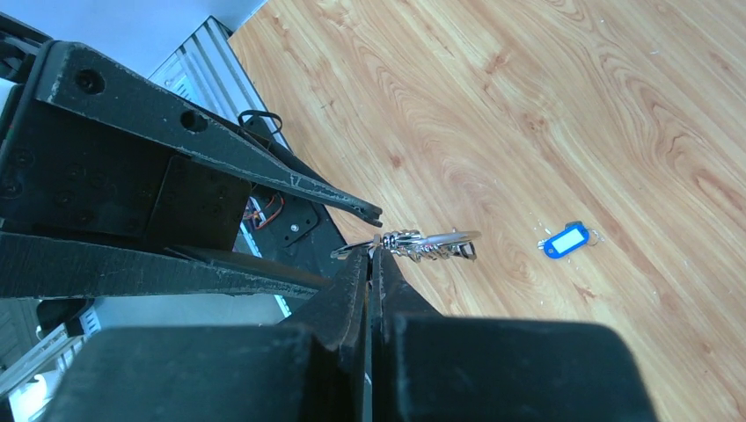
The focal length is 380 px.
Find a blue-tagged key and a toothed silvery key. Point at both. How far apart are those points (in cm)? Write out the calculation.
Blue-tagged key: at (574, 237), depth: about 40.4 cm
Toothed silvery key: at (399, 243), depth: about 18.2 cm
Offset in the image plane: about 20.7 cm
Depth offset = 40.4 - 18.2 = 22.2 cm
Straight-line distance = sqrt(offset in the image plane^2 + depth offset^2) = sqrt(20.7^2 + 22.2^2) = 30.4 cm
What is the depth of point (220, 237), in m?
0.188
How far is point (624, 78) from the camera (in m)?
0.405
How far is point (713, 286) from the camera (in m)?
0.362
